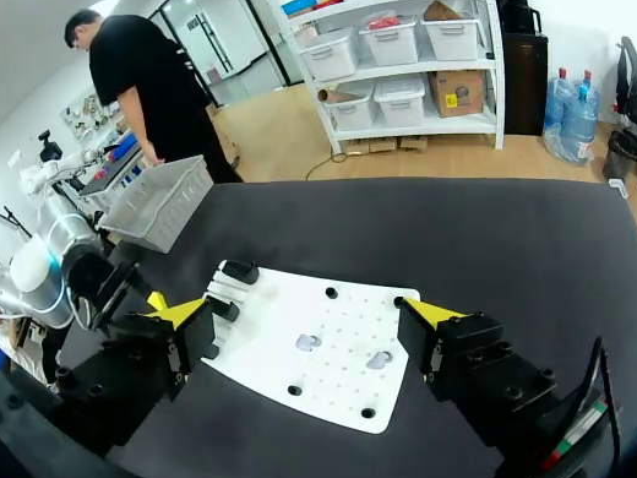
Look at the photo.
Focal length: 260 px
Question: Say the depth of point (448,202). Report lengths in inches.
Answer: The depth is 12.7 inches.

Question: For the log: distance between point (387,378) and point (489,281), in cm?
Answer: I get 15.1 centimetres.

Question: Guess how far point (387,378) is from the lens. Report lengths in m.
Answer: 0.222 metres, roughly.

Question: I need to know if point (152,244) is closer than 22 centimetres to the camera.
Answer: no

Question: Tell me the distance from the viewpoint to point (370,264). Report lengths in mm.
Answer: 316 millimetres, roughly.

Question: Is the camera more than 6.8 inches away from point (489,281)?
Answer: yes

